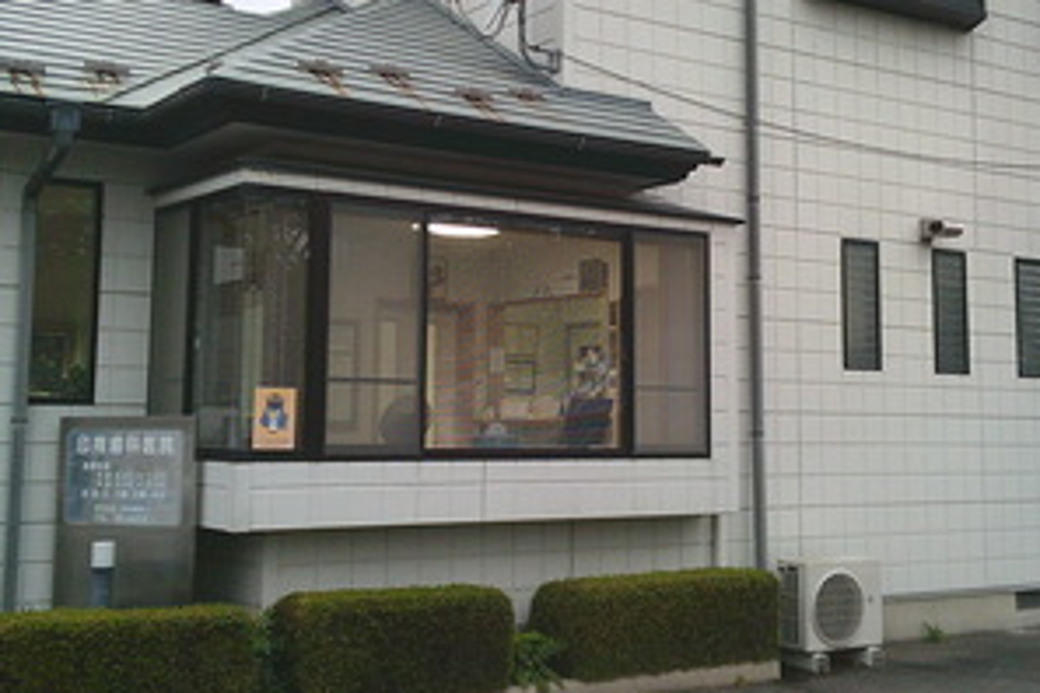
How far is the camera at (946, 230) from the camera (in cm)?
976.2
